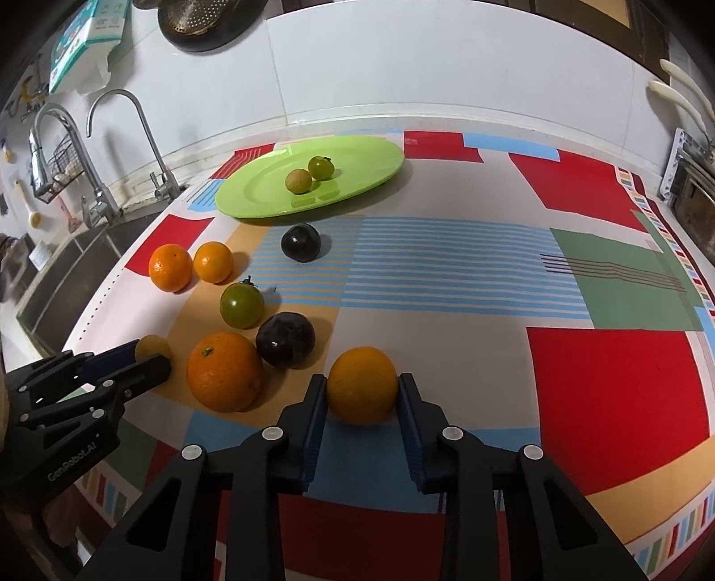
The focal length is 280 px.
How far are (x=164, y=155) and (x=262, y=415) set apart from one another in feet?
1.975

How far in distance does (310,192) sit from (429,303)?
17.5 cm

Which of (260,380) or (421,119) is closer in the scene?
(260,380)

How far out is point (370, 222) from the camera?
216mm

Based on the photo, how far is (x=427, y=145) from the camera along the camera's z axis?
1.035 ft

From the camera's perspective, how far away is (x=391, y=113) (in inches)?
12.97

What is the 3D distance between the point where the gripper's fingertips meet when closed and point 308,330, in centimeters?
3.7

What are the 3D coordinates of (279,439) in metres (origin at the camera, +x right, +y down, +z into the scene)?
(-0.024, 0.040, 0.073)

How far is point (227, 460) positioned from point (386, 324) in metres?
0.108

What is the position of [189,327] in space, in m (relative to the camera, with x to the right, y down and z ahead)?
(-0.122, 0.014, 0.167)

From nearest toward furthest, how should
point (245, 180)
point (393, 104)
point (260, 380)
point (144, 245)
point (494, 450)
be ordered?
point (494, 450) < point (260, 380) < point (144, 245) < point (245, 180) < point (393, 104)

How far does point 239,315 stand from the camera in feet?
0.484

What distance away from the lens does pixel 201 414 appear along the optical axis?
0.126 m

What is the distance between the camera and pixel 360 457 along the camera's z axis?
108mm

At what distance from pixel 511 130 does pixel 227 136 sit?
47.1 cm

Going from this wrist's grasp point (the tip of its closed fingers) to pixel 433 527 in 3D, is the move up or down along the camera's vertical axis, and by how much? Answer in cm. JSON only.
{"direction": "down", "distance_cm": 5.4}

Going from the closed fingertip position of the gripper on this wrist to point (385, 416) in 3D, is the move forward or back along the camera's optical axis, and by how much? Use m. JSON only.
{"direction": "back", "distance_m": 0.022}

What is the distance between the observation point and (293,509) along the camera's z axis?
3.71 inches

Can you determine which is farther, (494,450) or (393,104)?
(393,104)

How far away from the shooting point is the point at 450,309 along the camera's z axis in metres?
0.153

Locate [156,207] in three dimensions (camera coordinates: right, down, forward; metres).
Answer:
(-0.398, -0.193, 0.398)

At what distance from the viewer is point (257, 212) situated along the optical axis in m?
0.221

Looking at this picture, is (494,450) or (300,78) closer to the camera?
(494,450)

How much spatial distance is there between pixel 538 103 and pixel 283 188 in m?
0.387

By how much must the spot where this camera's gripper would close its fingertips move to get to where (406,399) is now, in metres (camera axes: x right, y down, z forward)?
(0.016, -0.002, -0.032)

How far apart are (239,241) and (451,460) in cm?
23.1

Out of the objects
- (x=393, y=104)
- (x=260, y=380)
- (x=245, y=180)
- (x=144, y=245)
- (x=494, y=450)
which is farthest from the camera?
(x=393, y=104)
